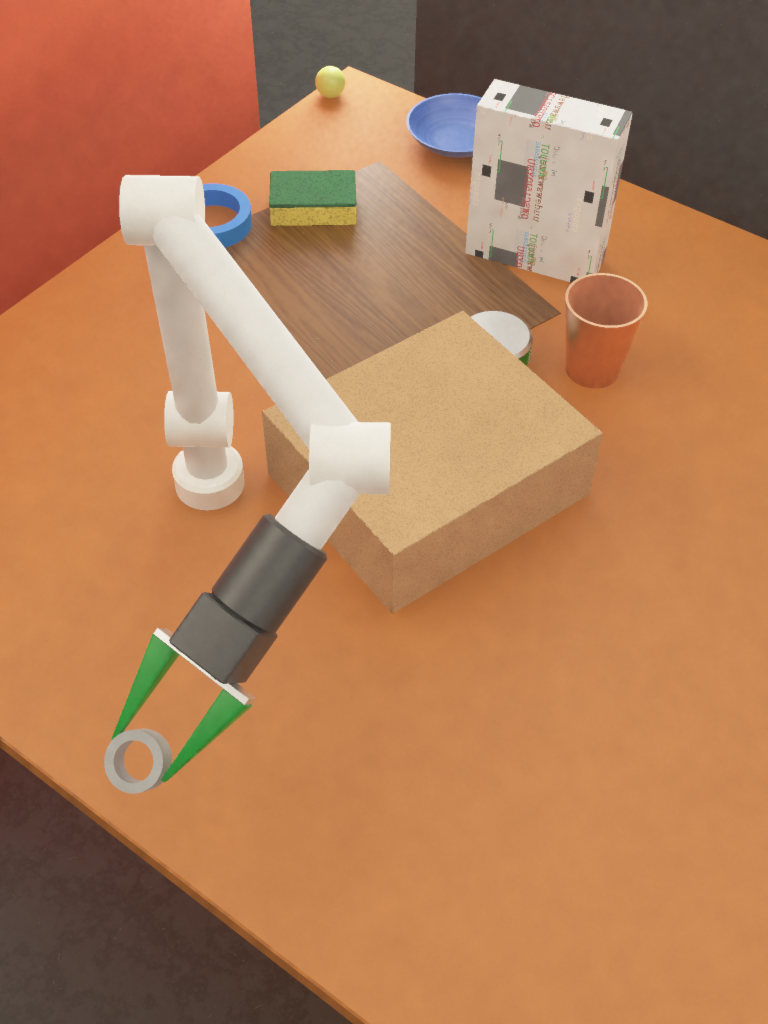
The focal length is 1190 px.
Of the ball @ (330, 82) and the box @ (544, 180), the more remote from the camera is the ball.
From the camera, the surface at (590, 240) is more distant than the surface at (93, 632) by 26cm.
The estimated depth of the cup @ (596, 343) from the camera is 128cm.
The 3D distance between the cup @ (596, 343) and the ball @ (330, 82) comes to 65cm.
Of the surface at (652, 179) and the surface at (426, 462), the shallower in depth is the surface at (426, 462).
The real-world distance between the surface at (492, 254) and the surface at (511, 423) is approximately 37cm.
